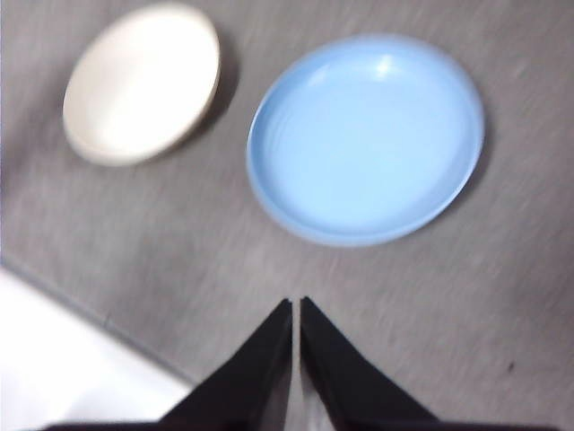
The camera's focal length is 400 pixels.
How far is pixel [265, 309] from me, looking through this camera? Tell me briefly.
I'd say 34.8 cm.
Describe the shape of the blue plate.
The blue plate is round with a slightly raised rim.
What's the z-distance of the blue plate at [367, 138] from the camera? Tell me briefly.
Its depth is about 36.6 cm.
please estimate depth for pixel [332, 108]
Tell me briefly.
The depth is 38.5 cm.
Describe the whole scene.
A light blue dish and a cream-white dish sit empty on a grey, speckled surface. A black gripper reaches in from the bottom edge, and a smooth, pale, shiny area fills the lower left corner.
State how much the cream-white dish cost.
Can't tell from the photo.
